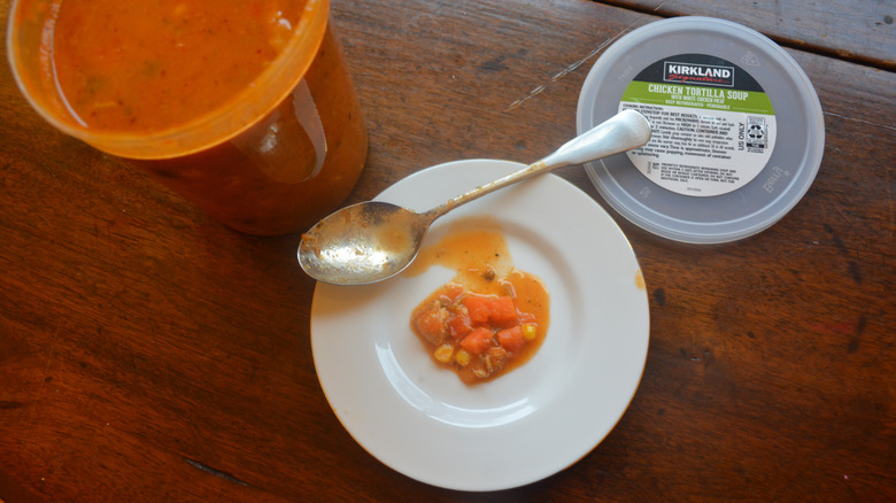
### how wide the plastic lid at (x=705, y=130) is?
12.1 centimeters

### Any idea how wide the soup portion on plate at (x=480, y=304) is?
6.4 centimeters

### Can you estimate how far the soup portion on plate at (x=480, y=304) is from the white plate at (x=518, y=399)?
4.6 centimeters

